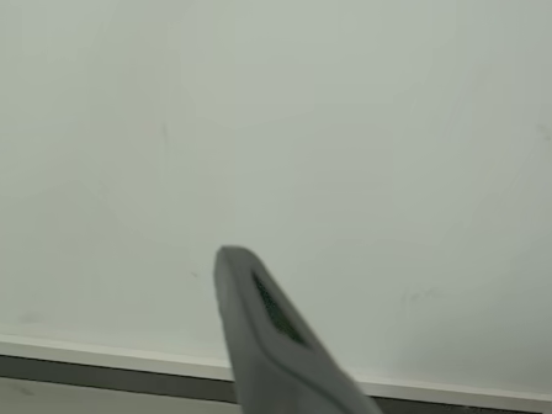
the point at (104,179) depth estimate = 0.67 m
the point at (104,179) → the point at (53,27) length = 0.18 m
the point at (444,186) depth value = 0.79 m
the point at (53,27) range from camera = 0.58 m
the point at (111,311) or the point at (500,385) farther away = The point at (500,385)
